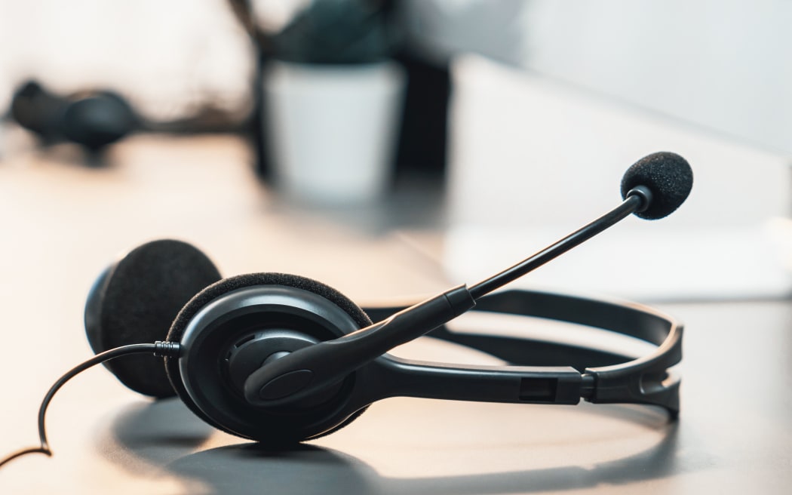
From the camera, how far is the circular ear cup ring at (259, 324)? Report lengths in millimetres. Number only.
393
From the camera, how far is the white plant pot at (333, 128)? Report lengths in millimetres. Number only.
996
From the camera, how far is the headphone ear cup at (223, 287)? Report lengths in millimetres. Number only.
395
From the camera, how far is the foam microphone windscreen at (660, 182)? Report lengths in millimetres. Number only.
407
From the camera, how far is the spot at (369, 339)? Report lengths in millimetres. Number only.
382
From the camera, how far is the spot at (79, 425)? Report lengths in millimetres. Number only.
439
